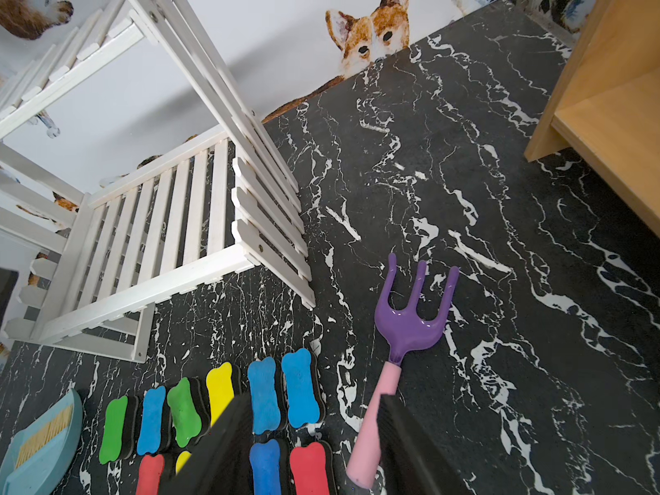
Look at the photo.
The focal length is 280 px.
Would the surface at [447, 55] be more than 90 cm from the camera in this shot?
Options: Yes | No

No

